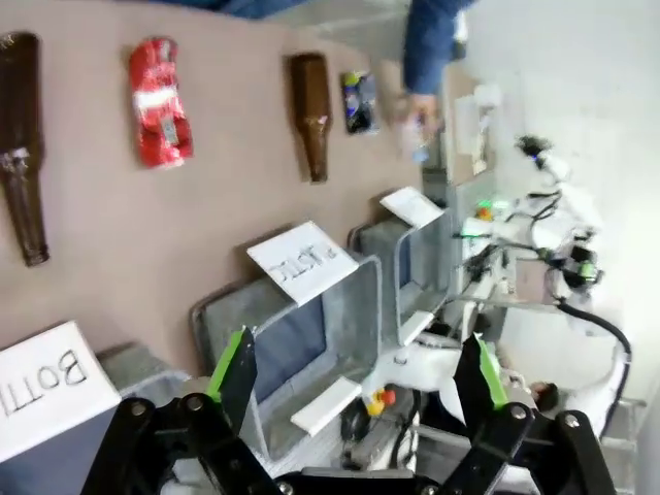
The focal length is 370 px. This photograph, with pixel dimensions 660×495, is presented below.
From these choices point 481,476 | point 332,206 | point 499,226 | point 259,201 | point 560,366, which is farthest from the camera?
point 560,366

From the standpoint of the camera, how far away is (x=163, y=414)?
10.1cm

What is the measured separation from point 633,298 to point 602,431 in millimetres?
2800

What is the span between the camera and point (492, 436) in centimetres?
8.7

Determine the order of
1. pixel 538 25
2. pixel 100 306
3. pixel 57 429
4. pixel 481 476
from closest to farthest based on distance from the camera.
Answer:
pixel 481 476
pixel 57 429
pixel 100 306
pixel 538 25

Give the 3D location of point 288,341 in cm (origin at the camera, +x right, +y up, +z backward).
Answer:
(-6.5, -13.9, -57.1)

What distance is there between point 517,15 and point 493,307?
8.338ft

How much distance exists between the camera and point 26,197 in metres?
0.227

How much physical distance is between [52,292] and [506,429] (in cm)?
36.5

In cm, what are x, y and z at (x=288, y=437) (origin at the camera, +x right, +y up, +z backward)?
(-6.0, -26.4, -49.0)

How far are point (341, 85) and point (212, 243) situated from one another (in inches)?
14.75

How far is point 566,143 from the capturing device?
2.635 metres

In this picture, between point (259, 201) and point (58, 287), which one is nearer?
point (58, 287)

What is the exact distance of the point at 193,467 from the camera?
396 mm

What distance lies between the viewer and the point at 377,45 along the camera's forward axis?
232.9cm

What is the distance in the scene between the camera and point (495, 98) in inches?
80.80

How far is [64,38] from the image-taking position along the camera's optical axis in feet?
0.824

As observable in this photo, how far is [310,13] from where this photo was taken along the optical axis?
1751 mm

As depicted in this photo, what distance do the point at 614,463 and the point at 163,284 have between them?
12.060 ft

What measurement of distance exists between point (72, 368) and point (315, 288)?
0.287 meters

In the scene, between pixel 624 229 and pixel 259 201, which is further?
pixel 624 229

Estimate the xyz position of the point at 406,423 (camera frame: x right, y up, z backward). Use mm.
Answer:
(264, -585, -1178)

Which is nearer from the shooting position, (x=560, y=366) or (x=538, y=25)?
(x=538, y=25)
